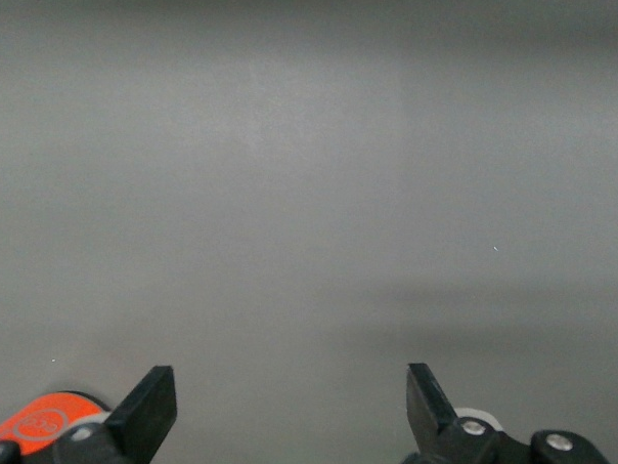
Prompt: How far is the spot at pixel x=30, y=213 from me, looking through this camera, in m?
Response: 0.629 metres

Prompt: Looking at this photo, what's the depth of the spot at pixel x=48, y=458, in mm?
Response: 106 millimetres

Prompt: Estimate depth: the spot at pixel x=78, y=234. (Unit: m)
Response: 0.625 metres

